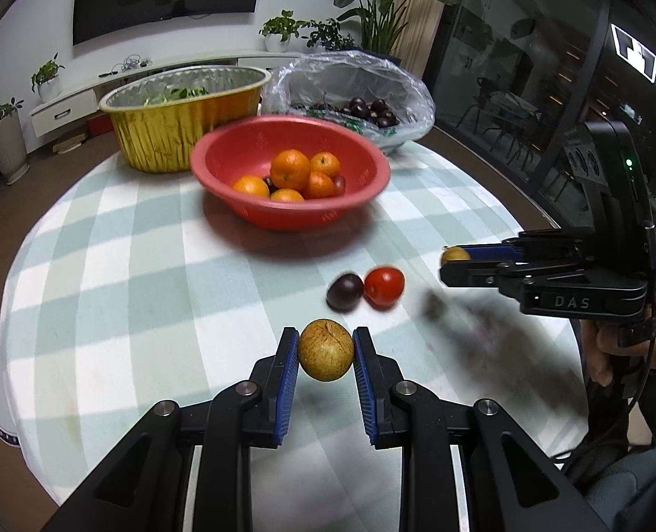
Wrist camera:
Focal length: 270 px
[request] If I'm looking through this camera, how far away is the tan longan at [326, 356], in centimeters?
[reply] 10.4
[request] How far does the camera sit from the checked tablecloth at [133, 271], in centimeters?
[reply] 19.0
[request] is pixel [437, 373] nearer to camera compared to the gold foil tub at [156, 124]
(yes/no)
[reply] Yes
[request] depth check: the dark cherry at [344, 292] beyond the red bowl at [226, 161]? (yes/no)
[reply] No
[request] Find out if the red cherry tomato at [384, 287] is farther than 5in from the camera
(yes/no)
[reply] Yes
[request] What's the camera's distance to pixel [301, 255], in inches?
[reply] 9.3
